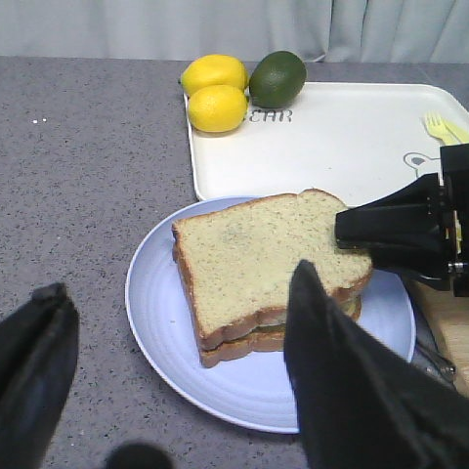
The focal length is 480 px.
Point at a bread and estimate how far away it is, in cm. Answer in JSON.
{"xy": [237, 253], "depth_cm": 36.8}
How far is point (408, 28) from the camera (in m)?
0.75
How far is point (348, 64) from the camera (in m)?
0.77
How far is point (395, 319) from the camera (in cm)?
37.7
